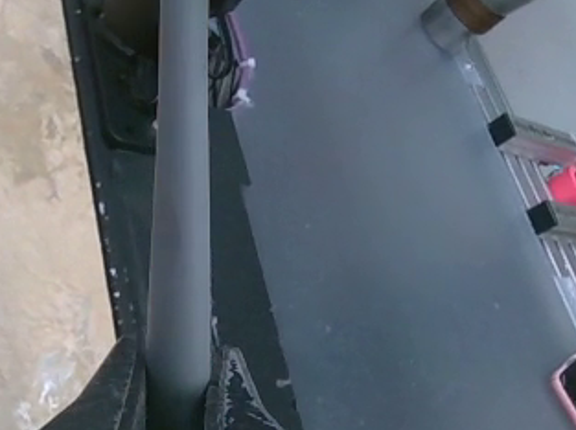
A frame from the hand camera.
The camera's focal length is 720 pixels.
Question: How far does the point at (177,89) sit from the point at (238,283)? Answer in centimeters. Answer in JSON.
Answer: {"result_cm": 33.7}

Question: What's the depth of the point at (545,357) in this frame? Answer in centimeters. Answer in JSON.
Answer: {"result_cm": 66.8}

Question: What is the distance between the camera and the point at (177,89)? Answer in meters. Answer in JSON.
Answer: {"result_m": 0.128}

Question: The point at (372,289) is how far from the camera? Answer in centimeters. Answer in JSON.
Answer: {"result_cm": 54.7}

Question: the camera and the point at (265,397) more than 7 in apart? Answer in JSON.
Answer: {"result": true}

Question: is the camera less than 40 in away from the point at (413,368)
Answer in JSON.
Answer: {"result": true}

